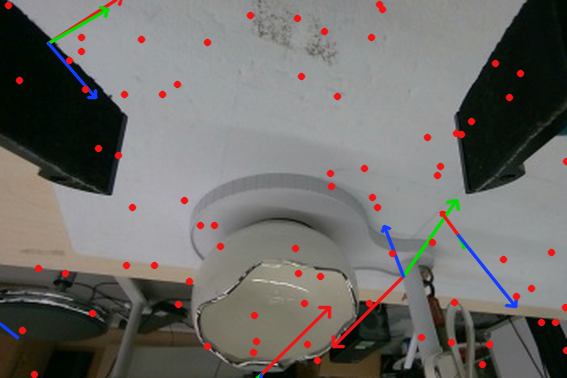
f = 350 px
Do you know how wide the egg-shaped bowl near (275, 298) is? roughly 12.6 cm
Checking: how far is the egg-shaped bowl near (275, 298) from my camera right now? roughly 33.8 cm
